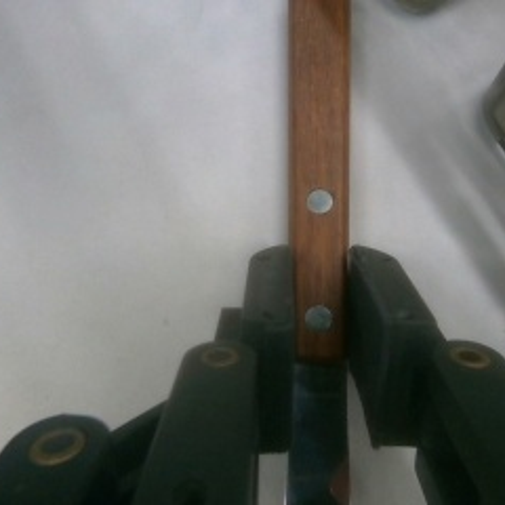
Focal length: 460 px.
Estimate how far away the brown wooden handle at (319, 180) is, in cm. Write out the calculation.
True size ≈ 1.1 cm
Opposite edges: (291, 180), (348, 180)
Size in the image = 348 − 291 = 57 px
Depth = focal length × true size ÷ size in the image = 460 × 1.1 ÷ 57 = 8.9 cm
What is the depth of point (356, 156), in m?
0.120
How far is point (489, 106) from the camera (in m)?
0.117
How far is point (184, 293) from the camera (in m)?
0.115
